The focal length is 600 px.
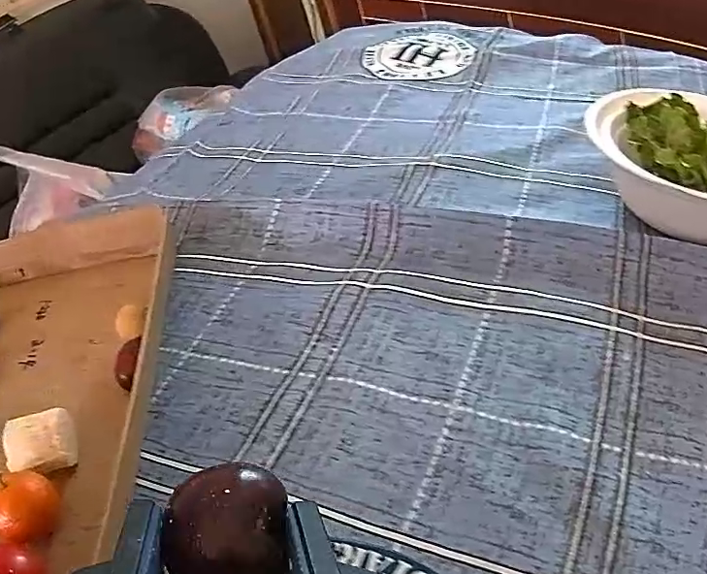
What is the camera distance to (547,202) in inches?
15.36

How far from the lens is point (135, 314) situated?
325 mm

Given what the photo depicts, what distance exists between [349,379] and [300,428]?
0.118 feet

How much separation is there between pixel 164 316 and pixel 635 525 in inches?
10.72

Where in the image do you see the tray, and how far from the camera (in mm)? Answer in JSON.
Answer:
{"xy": [140, 376], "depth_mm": 275}

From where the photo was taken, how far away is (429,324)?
319mm

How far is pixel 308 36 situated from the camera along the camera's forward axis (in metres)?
1.511

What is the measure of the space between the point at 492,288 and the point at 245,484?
246 mm

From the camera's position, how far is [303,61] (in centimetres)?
66.2

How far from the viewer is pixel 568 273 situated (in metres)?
0.330

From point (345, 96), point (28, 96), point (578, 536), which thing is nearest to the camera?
point (578, 536)

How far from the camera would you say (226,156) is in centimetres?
51.6

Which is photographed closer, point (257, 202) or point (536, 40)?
point (257, 202)

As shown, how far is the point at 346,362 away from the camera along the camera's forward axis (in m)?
0.304

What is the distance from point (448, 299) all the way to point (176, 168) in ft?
0.964

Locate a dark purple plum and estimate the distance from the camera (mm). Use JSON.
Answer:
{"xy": [224, 538], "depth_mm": 102}

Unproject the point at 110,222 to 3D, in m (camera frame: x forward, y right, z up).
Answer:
(0.398, -0.170, 0.049)

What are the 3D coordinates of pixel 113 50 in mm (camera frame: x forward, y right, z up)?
(1159, -490, 531)

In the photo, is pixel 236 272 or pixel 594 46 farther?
pixel 594 46
